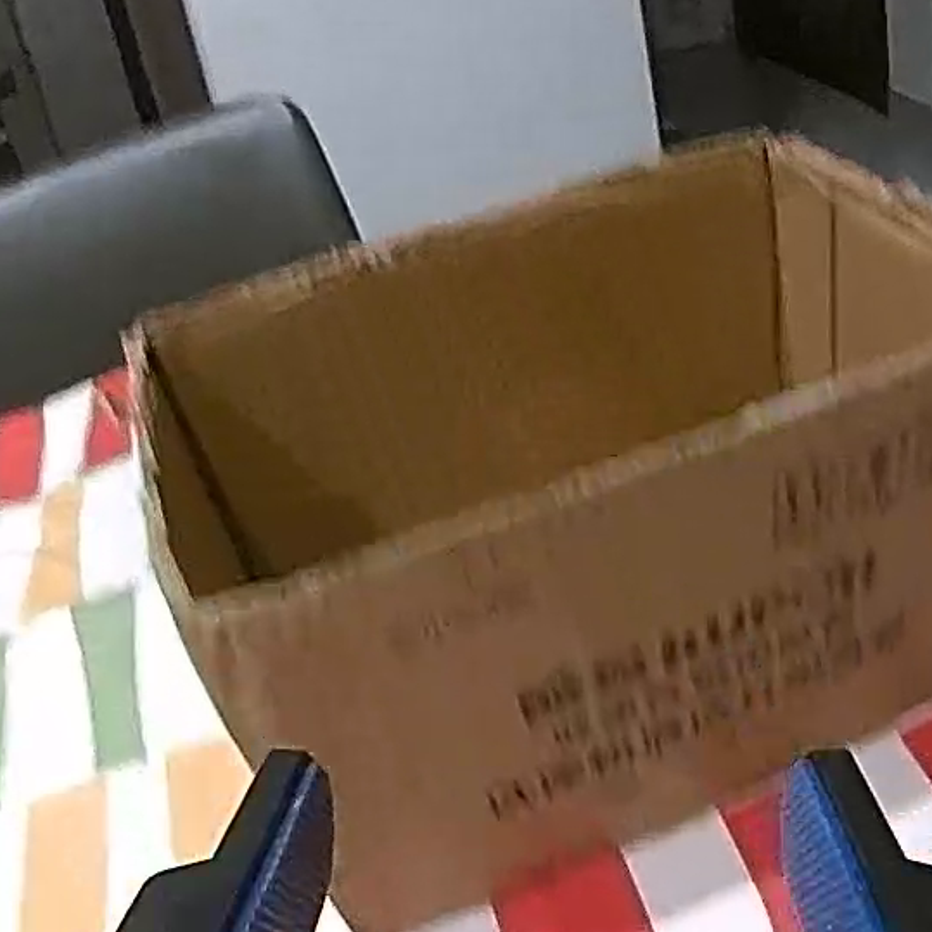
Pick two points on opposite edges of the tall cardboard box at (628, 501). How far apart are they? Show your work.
True size ≈ 19.9 cm
Edge pixels: (516, 207), (737, 787)
Size in pixels = √((737 − 516)² + (787 − 207)²) = 621 px
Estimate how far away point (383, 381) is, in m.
0.355
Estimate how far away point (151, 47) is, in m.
1.176
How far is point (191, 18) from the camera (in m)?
1.172
